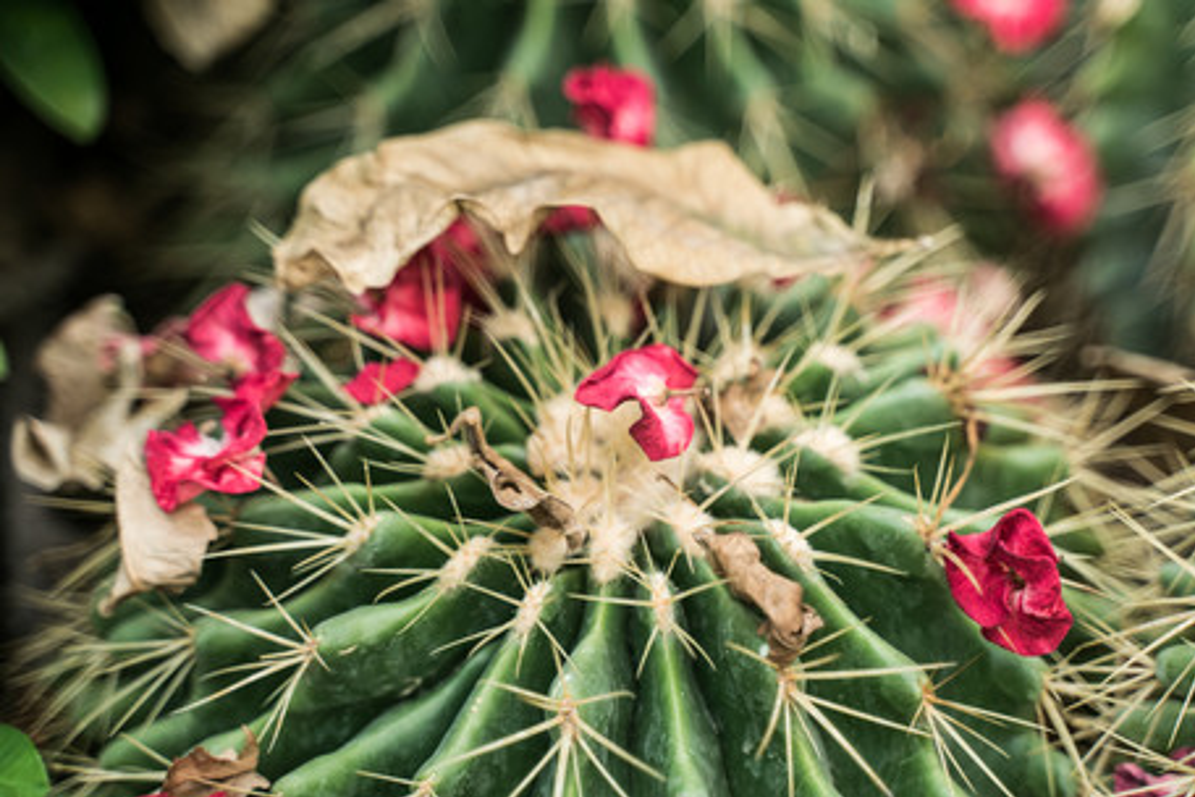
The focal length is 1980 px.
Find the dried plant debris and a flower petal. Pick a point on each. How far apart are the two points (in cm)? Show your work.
Dried plant debris: pixel (538, 179), depth ≈ 39.6 cm
Flower petal: pixel (1010, 583), depth ≈ 34.7 cm
Gap in the image plane ≈ 11.7 cm
Depth gap = 39.6 − 34.7 = 4.9 cm
Total distance = √(gap in the image plane² + depth gap²) = √(11.7² + 4.9²) = 12.7 cm
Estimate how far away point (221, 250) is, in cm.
51.1
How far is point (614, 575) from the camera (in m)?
0.348
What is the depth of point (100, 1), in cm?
52.2
